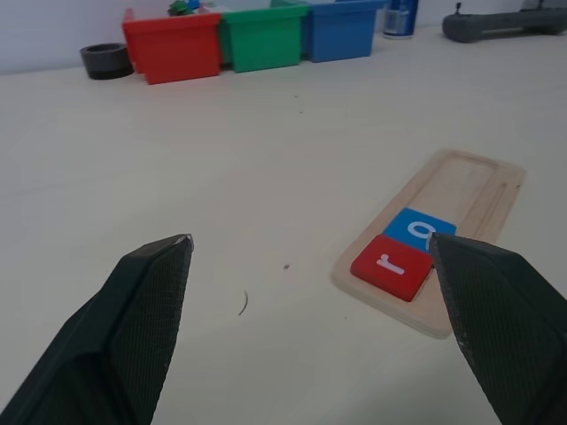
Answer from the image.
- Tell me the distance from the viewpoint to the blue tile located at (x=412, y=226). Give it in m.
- around 0.188 m
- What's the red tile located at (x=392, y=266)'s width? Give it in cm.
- around 3.1 cm
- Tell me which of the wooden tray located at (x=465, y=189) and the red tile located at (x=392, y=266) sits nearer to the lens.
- the red tile
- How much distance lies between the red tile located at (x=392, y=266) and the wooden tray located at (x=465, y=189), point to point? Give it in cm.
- around 10.0 cm
